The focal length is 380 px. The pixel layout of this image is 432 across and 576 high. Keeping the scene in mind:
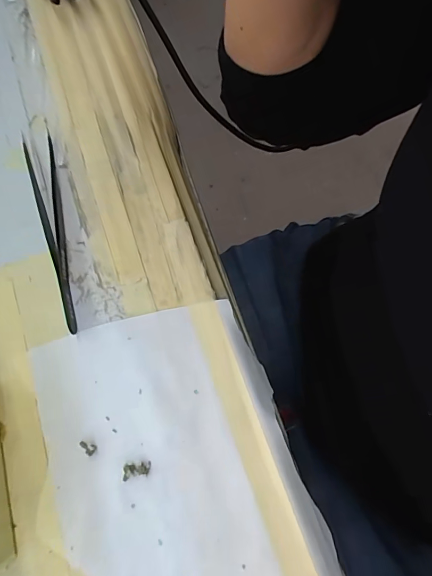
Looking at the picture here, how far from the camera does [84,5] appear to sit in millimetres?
251

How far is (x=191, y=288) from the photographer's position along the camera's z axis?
204 millimetres

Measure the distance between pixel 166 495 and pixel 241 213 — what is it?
0.983 m

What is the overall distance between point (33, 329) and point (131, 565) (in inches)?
4.78

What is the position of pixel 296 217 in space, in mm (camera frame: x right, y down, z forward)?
(235, -204, 1098)

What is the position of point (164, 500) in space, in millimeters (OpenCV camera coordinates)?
(-24, 99, 175)

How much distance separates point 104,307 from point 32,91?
0.507ft

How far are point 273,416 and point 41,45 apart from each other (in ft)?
0.897

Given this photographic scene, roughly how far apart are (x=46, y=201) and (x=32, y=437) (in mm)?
130

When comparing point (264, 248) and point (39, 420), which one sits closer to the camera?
point (39, 420)

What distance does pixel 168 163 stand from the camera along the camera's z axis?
0.762 ft

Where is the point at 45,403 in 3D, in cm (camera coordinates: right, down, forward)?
(-8.5, 5.7, 18.7)

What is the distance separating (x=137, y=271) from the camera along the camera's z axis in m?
0.208

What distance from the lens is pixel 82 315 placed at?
0.659 ft

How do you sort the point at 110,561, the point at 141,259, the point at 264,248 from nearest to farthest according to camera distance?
the point at 110,561 → the point at 141,259 → the point at 264,248

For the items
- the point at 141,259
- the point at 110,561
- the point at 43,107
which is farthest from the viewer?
the point at 43,107

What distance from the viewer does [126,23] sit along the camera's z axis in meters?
0.264

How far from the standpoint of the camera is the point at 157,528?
0.172 metres

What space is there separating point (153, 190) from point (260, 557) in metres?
0.193

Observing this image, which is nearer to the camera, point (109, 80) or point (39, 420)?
point (39, 420)

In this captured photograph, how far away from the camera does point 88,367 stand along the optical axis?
0.192 meters

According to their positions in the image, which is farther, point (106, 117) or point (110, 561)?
point (106, 117)

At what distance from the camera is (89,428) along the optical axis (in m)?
0.183
